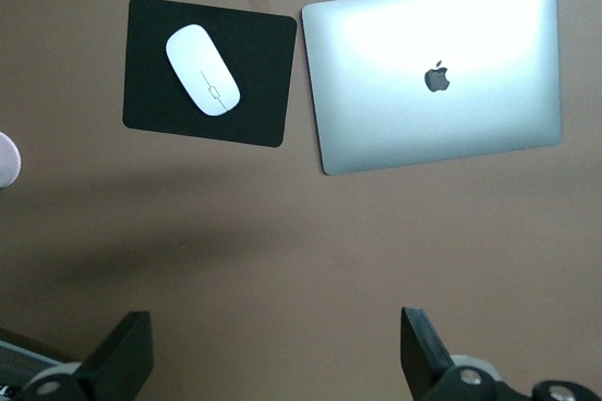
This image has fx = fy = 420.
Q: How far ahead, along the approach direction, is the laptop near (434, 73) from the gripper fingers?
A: The gripper's remaining advance to be level with the laptop near (434, 73) is 36.6 centimeters.
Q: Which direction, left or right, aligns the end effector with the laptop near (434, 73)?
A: To bring the tool in line with the laptop near (434, 73), nudge it right.
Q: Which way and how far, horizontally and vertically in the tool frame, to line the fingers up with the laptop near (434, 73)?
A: To center the laptop near (434, 73) on the tool axis, the gripper moves 16.8 centimeters right and 13.6 centimeters up.
